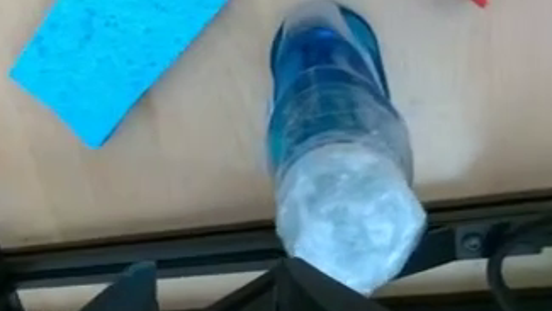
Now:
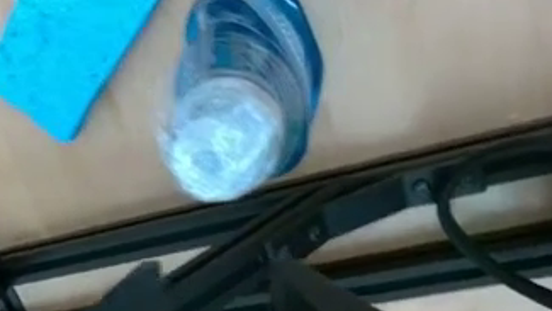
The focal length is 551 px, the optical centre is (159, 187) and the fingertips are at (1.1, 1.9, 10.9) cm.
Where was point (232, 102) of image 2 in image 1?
[377, 185]
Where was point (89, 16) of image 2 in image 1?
[139, 18]
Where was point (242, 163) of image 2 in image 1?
[389, 257]
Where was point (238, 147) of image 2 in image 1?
[387, 240]
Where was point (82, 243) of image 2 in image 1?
[96, 255]
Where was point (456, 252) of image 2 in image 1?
[495, 307]
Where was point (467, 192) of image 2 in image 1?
[521, 253]
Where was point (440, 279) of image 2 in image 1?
out of view
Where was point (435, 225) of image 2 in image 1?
[479, 279]
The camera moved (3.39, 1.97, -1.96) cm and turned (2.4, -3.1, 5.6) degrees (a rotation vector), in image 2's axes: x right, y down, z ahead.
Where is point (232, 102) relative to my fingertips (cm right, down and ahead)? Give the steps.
Match in image 1: (377, 185)
Lens distortion: small
Without the rotation = (377, 185) rotated by (-2.4, 3.1, -5.6) degrees = (412, 185)
Parallax in x = 412 - 232 = 180 px
Pixels from centre = 412 - 159 = 253 px
Depth = (focal length * move right - pixels from centre * move ahead) / parallax = (551 * 3.39 - 253 * (-1.96)) / 180 = (1867.89 - (-495.88)) / 180 = 2363.77 / 180 = 13.1 cm
Right of the camera = (x - centre x) * depth / focal length = (232 - 159) * 13.1 / 551 = 1.7 cm
Down from the camera = (y - centre y) * depth / focal length = (102 - 187) * 13.1 / 551 = -2.0 cm
Offset = (right, down, depth) - fingertips = (1.7, -2.0, 13.1) - (1.1, 1.9, 10.9) = (0.6, -3.9, 2.2) cm
Would closing now pinch that exact spot? no
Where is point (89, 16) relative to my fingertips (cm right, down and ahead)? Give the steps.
Match in image 1: (139, 18)
Lens distortion: small
Without the rotation = (139, 18) rotated by (-2.4, 3.1, -5.6) degrees = (154, 44)
Parallax in x = 154 - 89 = 65 px
Pixels from centre = 154 - 159 = -5 px
Depth = (focal length * move right - pixels from centre * move ahead) / parallax = (551 * 3.39 - (-5) * (-1.96)) / 65 = (1867.89 - 9.8) / 65 = 1858.09 / 65 = 28.6 cm
Right of the camera = (x - centre x) * depth / focal length = (89 - 159) * 28.6 / 551 = -3.6 cm
Down from the camera = (y - centre y) * depth / focal length = (16 - 187) * 28.6 / 551 = -8.9 cm
Offset = (right, down, depth) - fingertips = (-3.6, -8.9, 28.6) - (1.1, 1.9, 10.9) = (-4.7, -10.8, 17.7) cm
Would closing now pinch that exact spot? no
